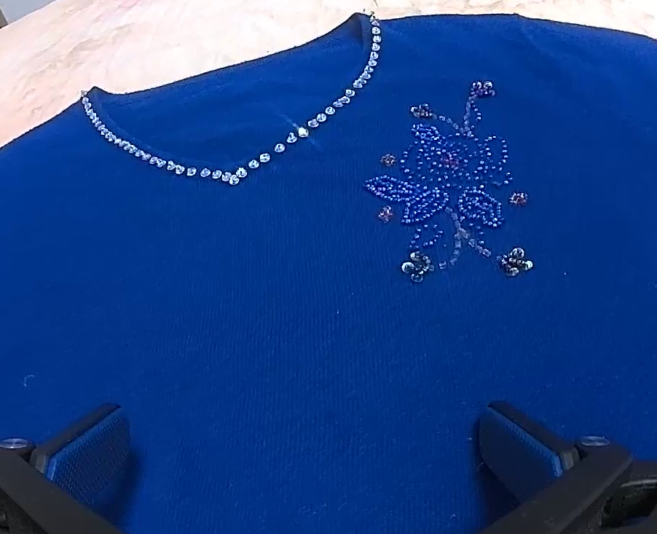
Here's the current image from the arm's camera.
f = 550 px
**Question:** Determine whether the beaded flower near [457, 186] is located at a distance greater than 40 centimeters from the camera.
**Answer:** nope

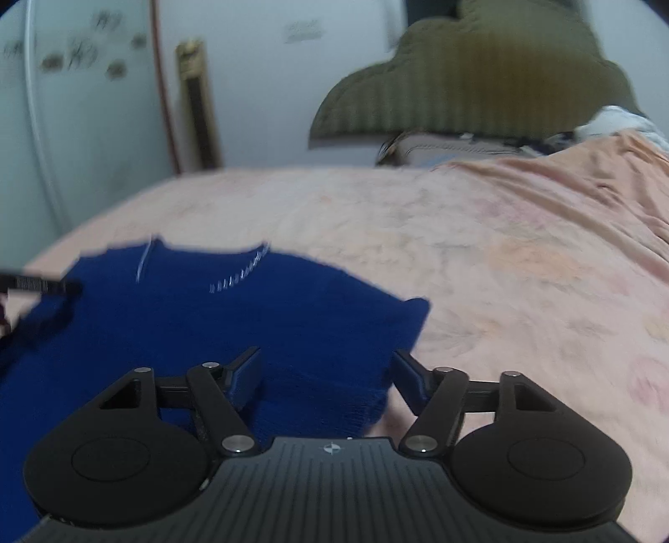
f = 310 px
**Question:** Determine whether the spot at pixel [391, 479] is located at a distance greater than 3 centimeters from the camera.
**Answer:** yep

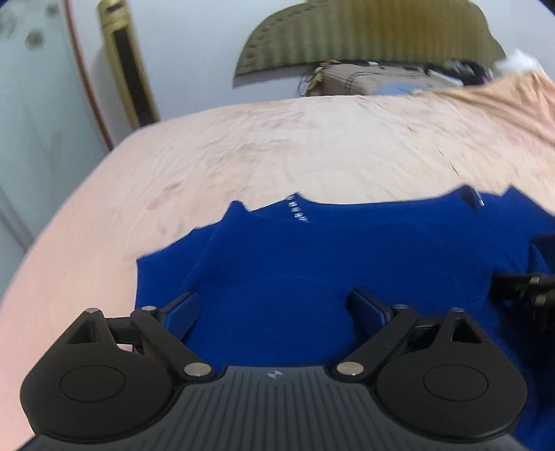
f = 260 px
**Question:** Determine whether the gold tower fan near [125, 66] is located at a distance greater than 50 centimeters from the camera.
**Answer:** yep

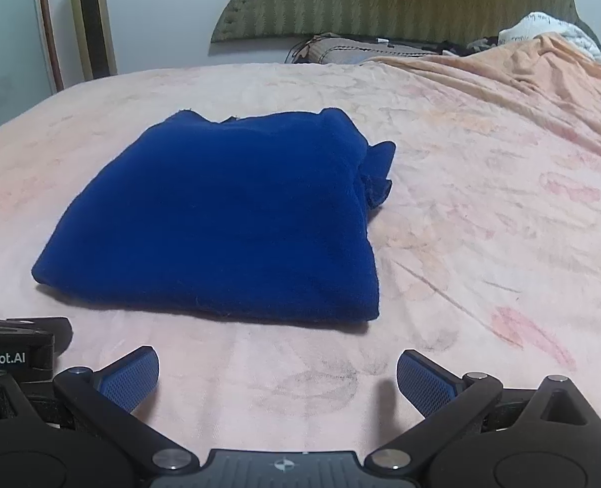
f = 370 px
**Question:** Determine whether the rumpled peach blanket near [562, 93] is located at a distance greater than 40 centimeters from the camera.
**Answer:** yep

